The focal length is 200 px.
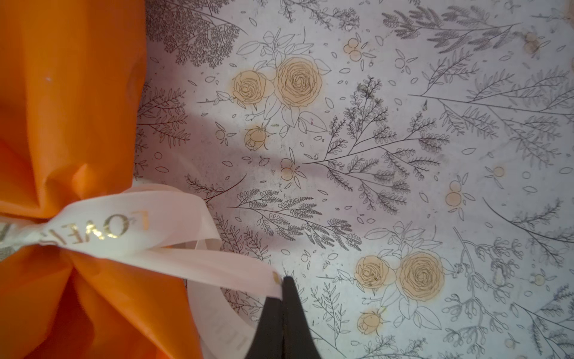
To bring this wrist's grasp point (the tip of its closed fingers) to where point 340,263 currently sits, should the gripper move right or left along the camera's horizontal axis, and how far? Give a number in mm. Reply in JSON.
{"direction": "right", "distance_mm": 49}

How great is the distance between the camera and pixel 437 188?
16.7 centimetres

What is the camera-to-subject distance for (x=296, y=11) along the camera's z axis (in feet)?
0.549

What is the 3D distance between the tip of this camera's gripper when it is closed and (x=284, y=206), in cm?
7.9

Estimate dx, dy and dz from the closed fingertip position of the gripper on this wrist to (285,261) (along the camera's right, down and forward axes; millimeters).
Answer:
(3, 18, 75)

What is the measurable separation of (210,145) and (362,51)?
0.480 feet

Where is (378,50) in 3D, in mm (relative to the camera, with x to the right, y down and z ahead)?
(78, -97, 166)

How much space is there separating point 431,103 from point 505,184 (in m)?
0.087

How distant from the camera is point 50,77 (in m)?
0.088

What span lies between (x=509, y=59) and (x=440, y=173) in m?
0.103

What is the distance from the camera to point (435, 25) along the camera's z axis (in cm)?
16.6

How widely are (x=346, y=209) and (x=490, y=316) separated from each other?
5.73 inches

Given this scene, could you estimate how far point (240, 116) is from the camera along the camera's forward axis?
0.169m

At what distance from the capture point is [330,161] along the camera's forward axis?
0.550ft

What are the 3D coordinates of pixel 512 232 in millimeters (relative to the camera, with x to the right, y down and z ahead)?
(189, 44, 166)

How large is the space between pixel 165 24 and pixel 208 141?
0.326 feet

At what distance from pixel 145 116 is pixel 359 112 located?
180 millimetres

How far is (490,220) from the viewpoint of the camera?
0.166 meters

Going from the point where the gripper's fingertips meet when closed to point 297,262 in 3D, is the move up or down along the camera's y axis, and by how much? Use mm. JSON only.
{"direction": "down", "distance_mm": 19}

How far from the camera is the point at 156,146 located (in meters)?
0.170

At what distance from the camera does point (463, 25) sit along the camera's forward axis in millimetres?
165

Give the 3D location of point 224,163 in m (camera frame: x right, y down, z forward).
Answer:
(-0.050, -0.009, 0.169)
